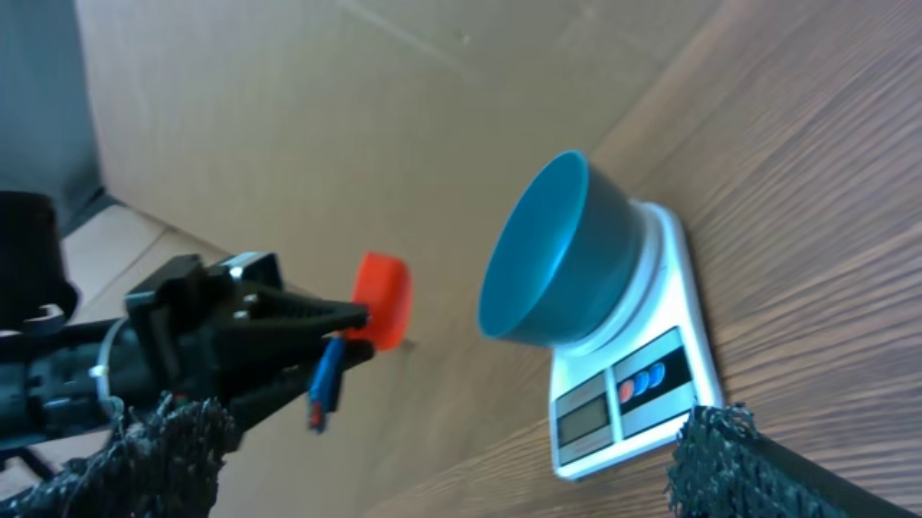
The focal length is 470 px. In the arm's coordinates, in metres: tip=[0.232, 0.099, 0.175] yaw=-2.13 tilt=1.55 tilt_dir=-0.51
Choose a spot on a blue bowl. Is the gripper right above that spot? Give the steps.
Blue bowl: at (568, 246)
Going straight down, the gripper lands: below the image
Gap right in the image ≈ -0.020 m
Gap up in the image ≈ 0.209 m
Image right, in the arm's axes = (cos(yaw), sin(yaw)) = (cos(-2.13), sin(-2.13)) = (-0.531, -0.848)
Image up, in the arm's axes = (-sin(yaw), cos(yaw)) = (0.848, -0.531)
Move = gap right * image right + gap up * image up = -0.020 * (-0.531, -0.848) + 0.209 * (0.848, -0.531) = (0.188, -0.094) m
New position = tip + move = (0.232, 0.099) + (0.188, -0.094) = (0.420, 0.005) m
Length of the move = sqrt(0.188^2 + (-0.094)^2) = 0.210 m
Lined up (within 0.02 m)? 0.210 >= 0.02, so no
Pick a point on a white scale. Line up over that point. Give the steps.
White scale: at (631, 374)
Going straight down, the gripper lands: below the image
Gap right in the image ≈ -0.071 m
Gap up in the image ≈ 0.182 m
Image right, in the arm's axes = (cos(yaw), sin(yaw)) = (cos(-2.13), sin(-2.13)) = (-0.531, -0.848)
Image up, in the arm's axes = (-sin(yaw), cos(yaw)) = (0.848, -0.531)
Move = gap right * image right + gap up * image up = -0.071 * (-0.531, -0.848) + 0.182 * (0.848, -0.531) = (0.192, -0.036) m
New position = tip + move = (0.232, 0.099) + (0.192, -0.036) = (0.424, 0.063) m
Length of the move = sqrt(0.192^2 + (-0.036)^2) = 0.195 m
Lined up before the move (within 0.02 m)? 0.195 >= 0.02, so no
